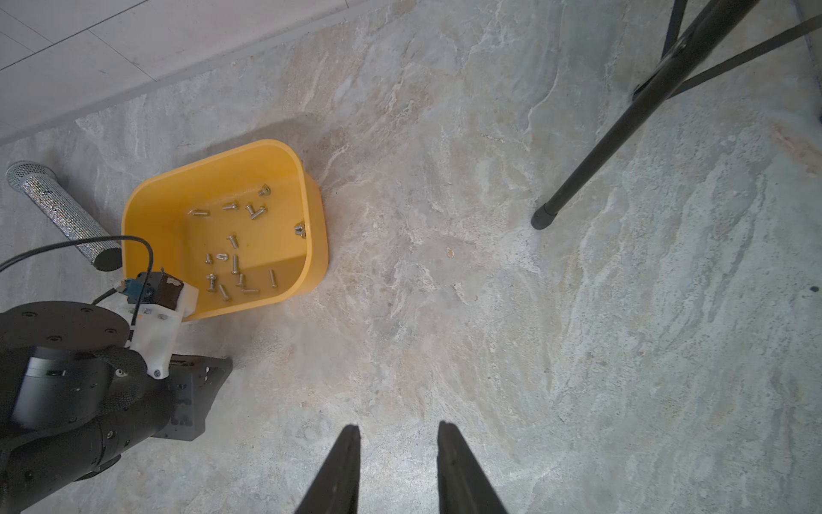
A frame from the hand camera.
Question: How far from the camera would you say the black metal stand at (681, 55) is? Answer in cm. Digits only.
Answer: 15.2

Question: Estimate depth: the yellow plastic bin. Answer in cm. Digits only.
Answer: 38.3

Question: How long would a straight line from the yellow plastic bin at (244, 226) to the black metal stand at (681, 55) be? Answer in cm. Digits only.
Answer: 42.5

